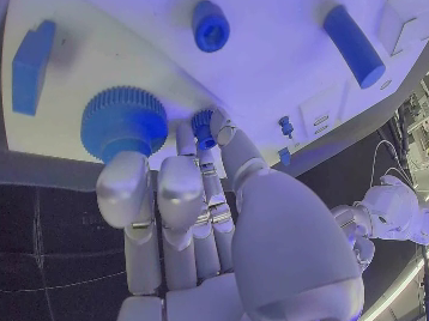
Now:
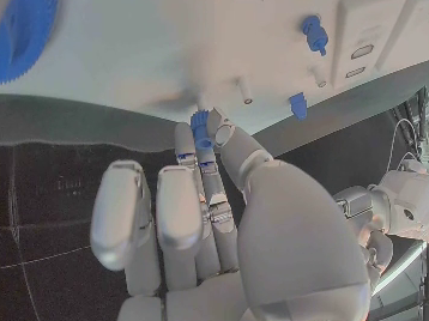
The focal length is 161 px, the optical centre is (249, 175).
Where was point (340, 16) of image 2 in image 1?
[300, 110]
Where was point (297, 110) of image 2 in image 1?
[284, 161]
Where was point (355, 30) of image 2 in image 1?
[311, 114]
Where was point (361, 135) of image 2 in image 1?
[350, 160]
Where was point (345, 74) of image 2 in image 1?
[314, 132]
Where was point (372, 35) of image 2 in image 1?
[325, 110]
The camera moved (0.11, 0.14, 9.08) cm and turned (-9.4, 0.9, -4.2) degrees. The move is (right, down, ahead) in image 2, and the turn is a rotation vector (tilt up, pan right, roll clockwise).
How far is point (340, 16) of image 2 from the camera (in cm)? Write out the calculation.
Match in image 1: (300, 110)
Lens distortion: too large to triangulate
Depth ≈ 7.9 cm
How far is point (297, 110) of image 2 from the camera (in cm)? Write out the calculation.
Match in image 1: (284, 161)
Lens distortion: too large to triangulate
Depth ≈ 18.7 cm
